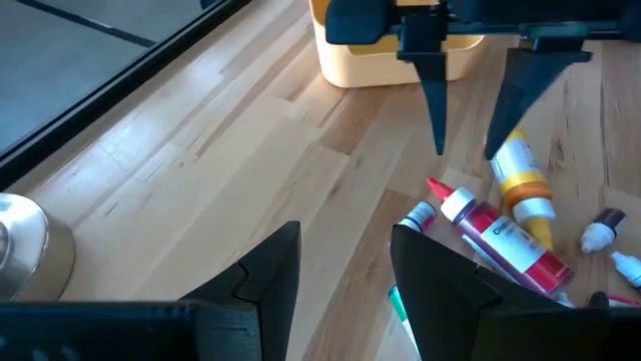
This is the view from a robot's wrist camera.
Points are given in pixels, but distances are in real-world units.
Question: If I drew a straight line from pixel (177, 257) to pixel (580, 213), how long would it be?
Answer: 345mm

Question: Estimate, in the real 3D scene, the distance from pixel (364, 70) to pixel (365, 302).
Answer: 245mm

Question: Pixel (471, 70) vs pixel (177, 257): how much deeper into the scene is the first?
Answer: 143mm

Question: Depth to pixel (580, 213), please.
Answer: 281mm

Question: depth of pixel (148, 139)
Answer: 339mm

